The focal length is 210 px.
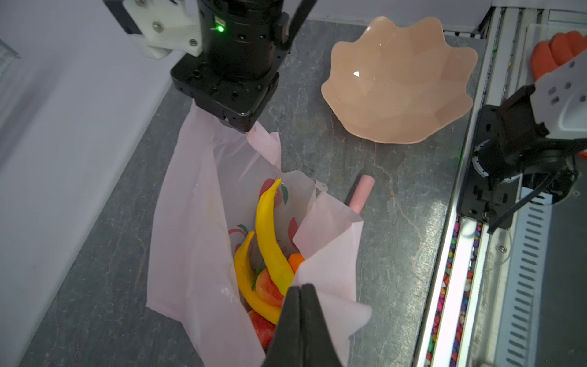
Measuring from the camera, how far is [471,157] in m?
0.35

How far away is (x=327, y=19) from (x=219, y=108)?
50.2 cm

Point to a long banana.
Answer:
(270, 228)

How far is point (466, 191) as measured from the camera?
0.34 metres

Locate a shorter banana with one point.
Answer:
(243,269)

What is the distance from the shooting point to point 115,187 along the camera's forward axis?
20.06 inches

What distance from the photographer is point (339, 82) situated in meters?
0.42

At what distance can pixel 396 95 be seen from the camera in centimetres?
40.9

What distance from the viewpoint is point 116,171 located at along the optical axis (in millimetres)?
524

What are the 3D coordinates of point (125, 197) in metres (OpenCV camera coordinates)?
(-0.407, 0.037, 0.493)

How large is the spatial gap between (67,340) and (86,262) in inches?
5.64

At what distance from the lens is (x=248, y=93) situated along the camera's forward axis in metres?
0.16

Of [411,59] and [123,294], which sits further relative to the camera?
[123,294]

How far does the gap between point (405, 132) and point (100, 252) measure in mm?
685

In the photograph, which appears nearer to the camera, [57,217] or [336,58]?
[336,58]

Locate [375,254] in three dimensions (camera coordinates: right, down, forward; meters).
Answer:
(0.137, 0.118, 0.350)

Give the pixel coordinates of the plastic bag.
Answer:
[191, 222]

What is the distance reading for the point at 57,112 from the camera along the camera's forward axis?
41.1 centimetres

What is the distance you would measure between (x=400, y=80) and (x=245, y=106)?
1.239 feet
